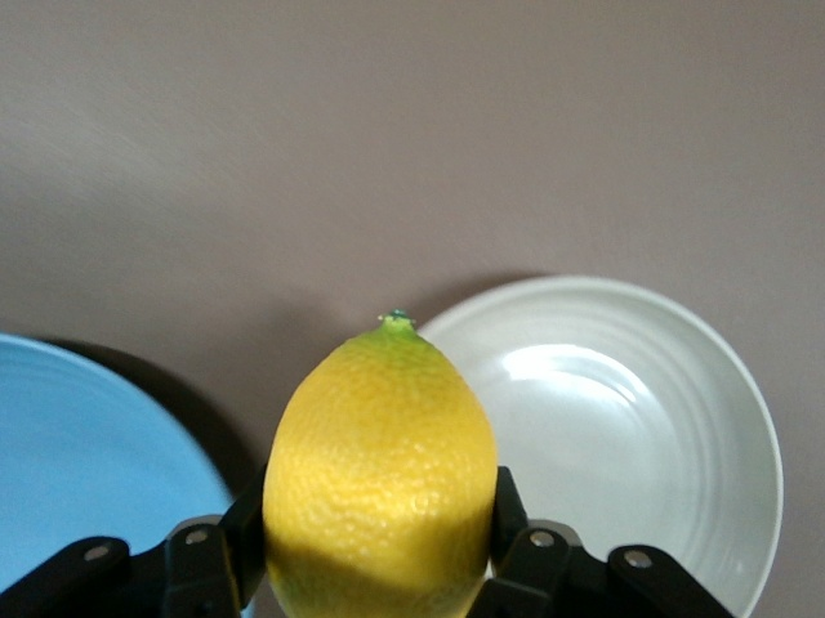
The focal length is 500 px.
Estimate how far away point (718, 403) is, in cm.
22.4
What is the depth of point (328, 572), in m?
0.109
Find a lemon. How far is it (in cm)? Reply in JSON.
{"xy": [379, 488], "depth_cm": 10.9}
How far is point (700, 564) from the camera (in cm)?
23.0
